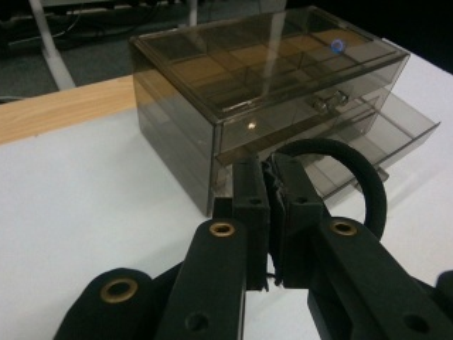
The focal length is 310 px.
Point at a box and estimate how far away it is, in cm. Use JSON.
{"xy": [252, 82], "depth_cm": 27.9}
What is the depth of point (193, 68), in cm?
26.0
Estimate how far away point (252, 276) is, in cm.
8.0
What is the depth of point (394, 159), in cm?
27.6
